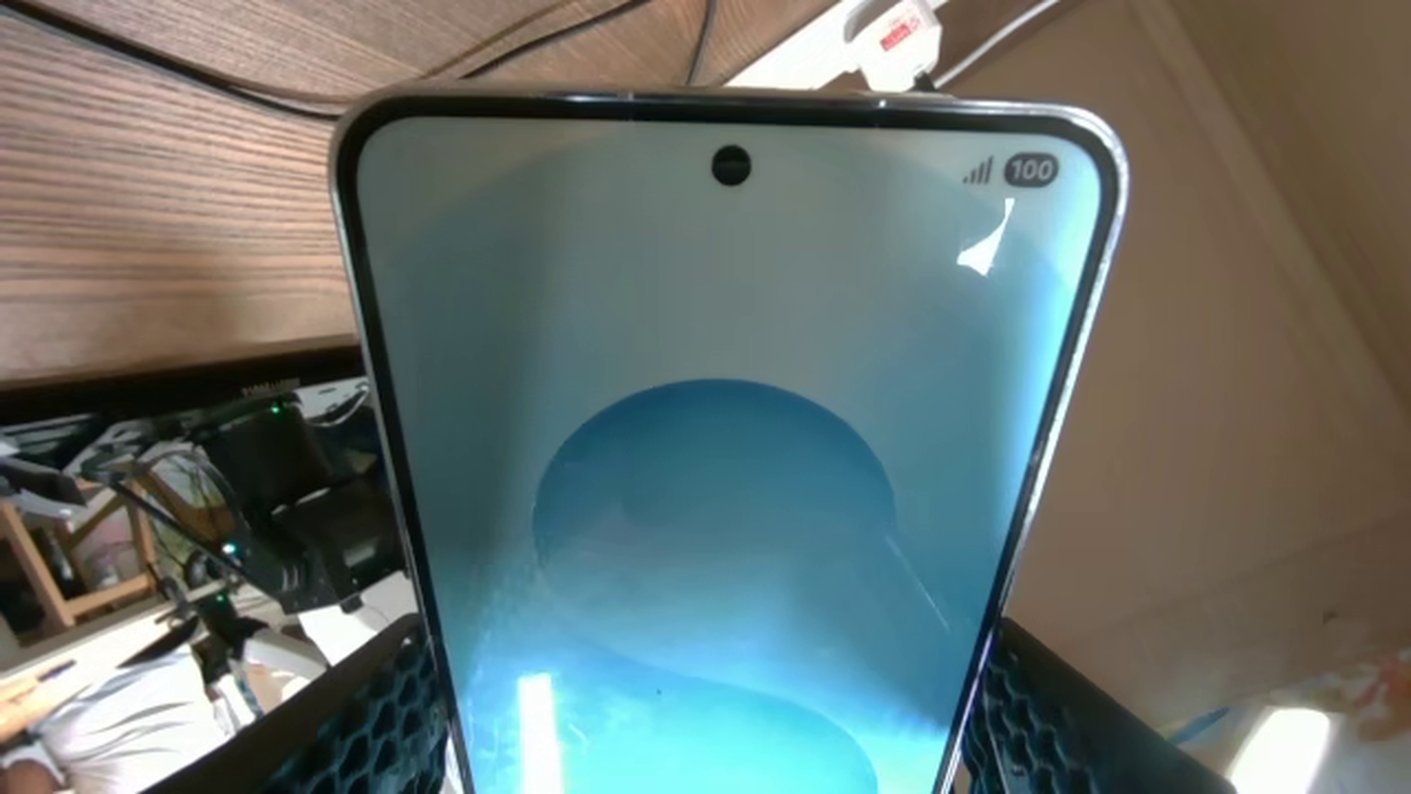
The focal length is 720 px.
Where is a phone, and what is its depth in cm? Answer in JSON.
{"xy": [728, 298], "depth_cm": 7.0}
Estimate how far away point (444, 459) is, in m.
0.08
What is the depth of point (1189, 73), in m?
0.73
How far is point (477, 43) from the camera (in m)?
0.29
